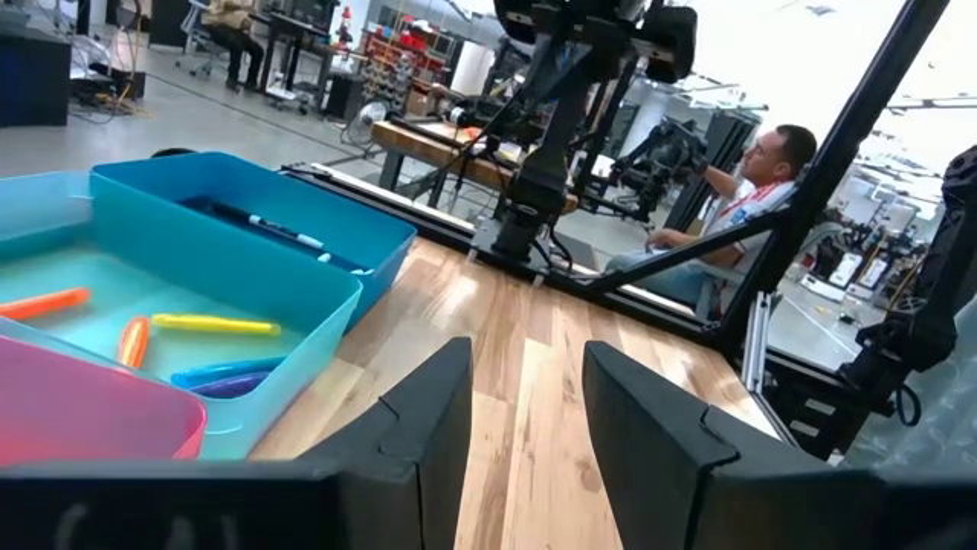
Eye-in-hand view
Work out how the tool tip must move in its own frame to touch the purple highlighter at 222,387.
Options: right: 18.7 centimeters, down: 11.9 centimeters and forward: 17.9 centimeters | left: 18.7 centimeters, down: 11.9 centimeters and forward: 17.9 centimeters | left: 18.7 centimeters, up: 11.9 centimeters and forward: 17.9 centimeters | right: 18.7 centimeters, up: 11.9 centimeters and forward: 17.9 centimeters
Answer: left: 18.7 centimeters, down: 11.9 centimeters and forward: 17.9 centimeters
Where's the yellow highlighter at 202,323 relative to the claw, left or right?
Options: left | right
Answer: left
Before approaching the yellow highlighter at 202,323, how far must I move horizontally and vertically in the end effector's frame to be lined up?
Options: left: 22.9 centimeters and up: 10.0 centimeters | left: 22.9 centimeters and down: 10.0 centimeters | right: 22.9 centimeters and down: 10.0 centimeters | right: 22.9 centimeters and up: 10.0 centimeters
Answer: left: 22.9 centimeters and down: 10.0 centimeters
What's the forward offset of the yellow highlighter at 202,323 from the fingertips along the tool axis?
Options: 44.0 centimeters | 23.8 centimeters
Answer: 23.8 centimeters
